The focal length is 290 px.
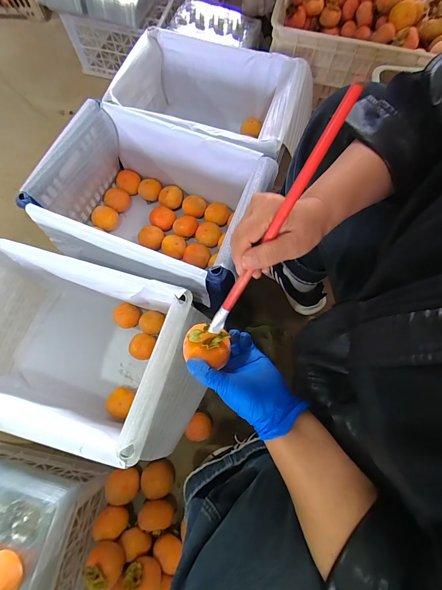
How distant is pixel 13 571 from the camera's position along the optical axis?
0.371 metres

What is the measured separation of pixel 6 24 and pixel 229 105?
991 mm

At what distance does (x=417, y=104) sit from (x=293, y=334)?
0.534 metres

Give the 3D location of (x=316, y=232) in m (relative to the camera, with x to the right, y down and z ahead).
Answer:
(0.095, -0.063, 0.289)

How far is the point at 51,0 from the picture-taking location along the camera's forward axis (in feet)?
2.626

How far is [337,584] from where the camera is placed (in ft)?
0.827

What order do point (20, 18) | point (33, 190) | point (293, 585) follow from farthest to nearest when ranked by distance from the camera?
point (20, 18) > point (33, 190) > point (293, 585)

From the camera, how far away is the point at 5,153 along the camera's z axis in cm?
92.2

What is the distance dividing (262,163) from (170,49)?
482mm

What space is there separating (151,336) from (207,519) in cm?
40.1

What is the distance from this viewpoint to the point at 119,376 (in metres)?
0.668

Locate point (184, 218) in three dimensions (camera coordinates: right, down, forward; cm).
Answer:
(-9.5, -19.9, 75.4)

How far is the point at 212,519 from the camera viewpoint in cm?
32.4

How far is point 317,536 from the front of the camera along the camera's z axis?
274 millimetres

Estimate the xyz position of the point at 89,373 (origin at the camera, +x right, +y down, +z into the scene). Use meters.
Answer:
(-0.307, 0.184, 0.673)

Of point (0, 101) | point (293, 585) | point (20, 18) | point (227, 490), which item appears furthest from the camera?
point (20, 18)

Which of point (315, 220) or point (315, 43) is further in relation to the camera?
point (315, 43)

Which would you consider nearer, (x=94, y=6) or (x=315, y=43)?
(x=315, y=43)

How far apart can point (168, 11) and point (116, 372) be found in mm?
1098

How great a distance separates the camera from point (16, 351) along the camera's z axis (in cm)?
67.2

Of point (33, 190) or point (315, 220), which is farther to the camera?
point (33, 190)

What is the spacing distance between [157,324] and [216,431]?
11.12 inches

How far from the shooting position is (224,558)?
0.281 meters
